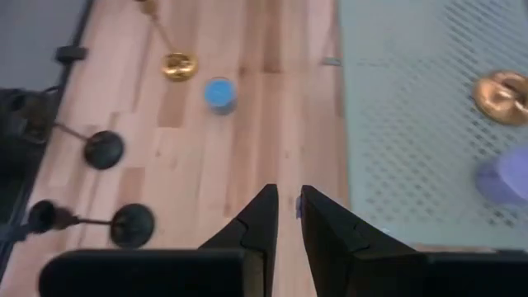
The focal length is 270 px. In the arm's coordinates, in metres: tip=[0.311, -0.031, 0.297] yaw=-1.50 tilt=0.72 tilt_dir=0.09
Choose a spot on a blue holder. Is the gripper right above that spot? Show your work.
Blue holder: at (218, 92)
Spot straight below the gripper: (276, 236)
Offset right in the image ≈ -0.092 m
Offset up in the image ≈ 0.222 m
Image right, in the arm's axes = (cos(yaw), sin(yaw)) = (cos(-1.50), sin(-1.50)) = (0.071, -0.997)
Image up, in the arm's axes = (-sin(yaw), cos(yaw)) = (0.997, 0.071)
Move = offset right × image right + offset up × image up = -0.092 × (0.071, -0.997) + 0.222 × (0.997, 0.071) = (0.215, 0.107) m
Target = tip + move = (0.311, -0.031) + (0.215, 0.107) = (0.526, 0.076) m
Length of the move = √(0.215² + 0.107²) = 0.240 m
Lined up (within 0.02 m)? 0.240 ≥ 0.02, so no
